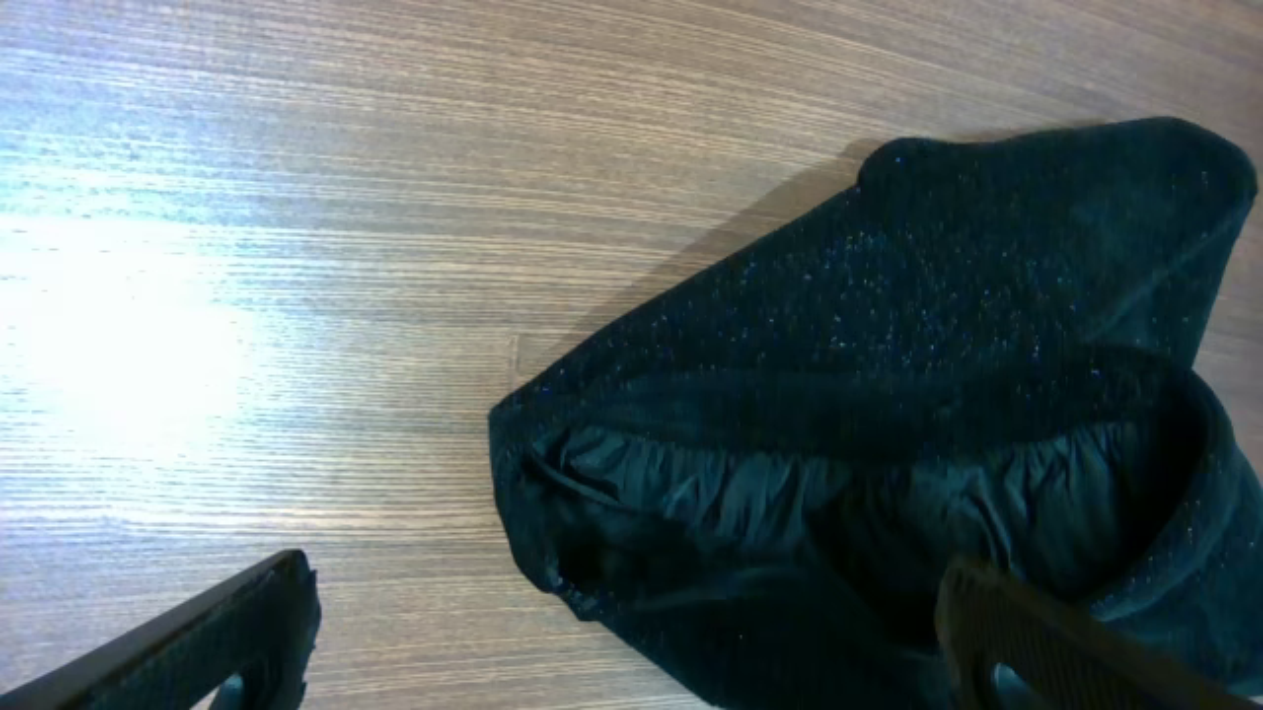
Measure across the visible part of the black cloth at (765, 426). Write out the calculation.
Actual size ≈ 31.1 cm
Opposite edges: (492, 440), (1217, 404)
Size in pixels = √((1217 − 492)² + (440 − 404)²) = 726 px
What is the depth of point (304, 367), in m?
0.29
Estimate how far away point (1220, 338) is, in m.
0.45
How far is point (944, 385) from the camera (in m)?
0.32
